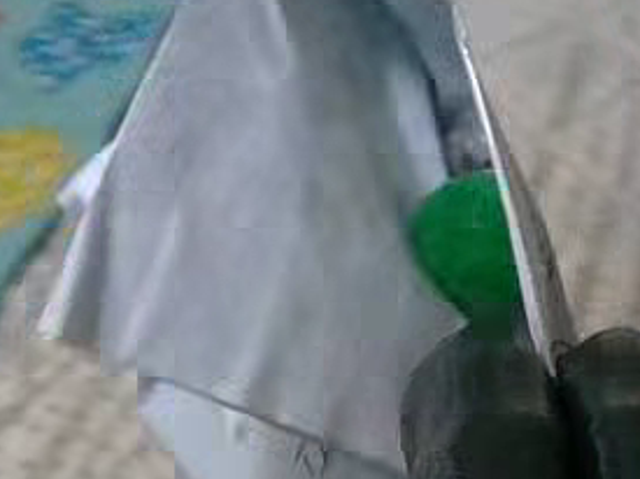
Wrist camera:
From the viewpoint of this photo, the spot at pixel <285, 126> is 12.4 cm away.
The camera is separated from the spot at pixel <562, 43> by 65.2 cm.
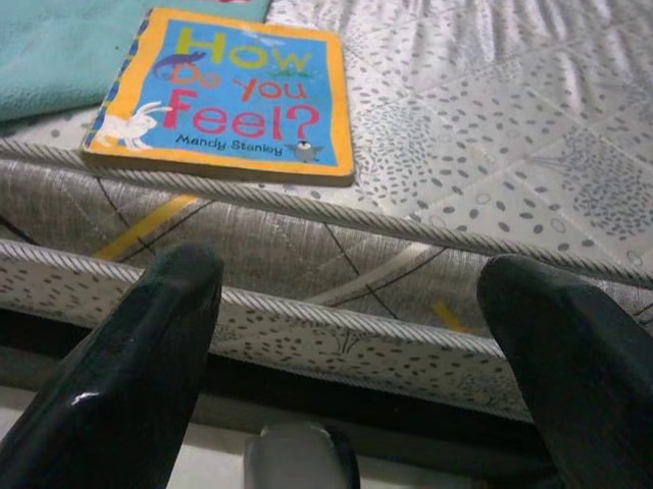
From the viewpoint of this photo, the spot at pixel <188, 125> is 28.3 cm away.
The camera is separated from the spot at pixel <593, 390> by 6.4 cm.
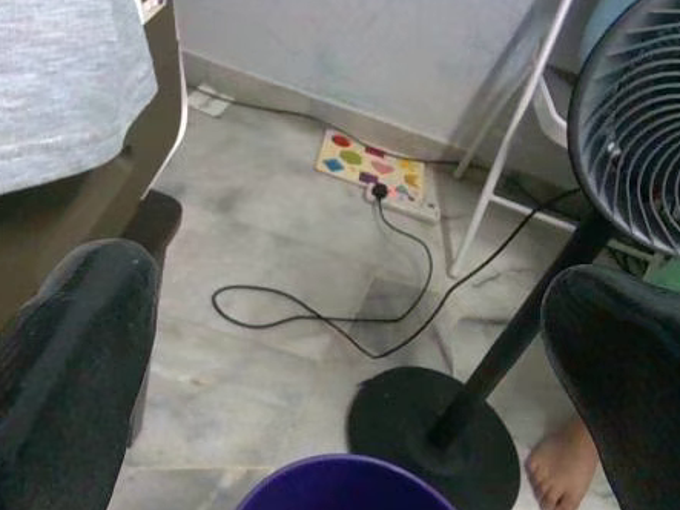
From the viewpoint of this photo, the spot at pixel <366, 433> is 99.0 cm away.
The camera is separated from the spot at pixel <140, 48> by 33.9 cm.
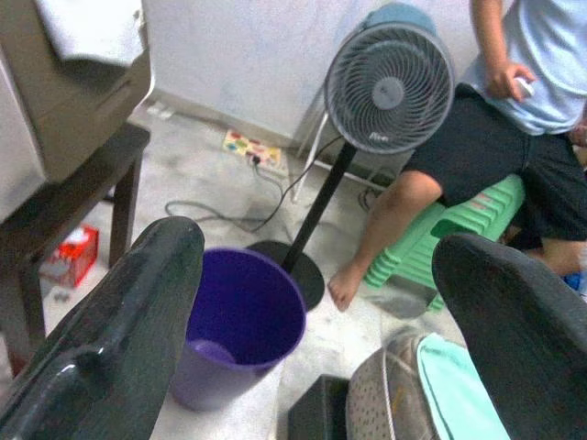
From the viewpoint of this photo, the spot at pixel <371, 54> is 73.4 cm away.
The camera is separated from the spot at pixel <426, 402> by 56.0 cm.
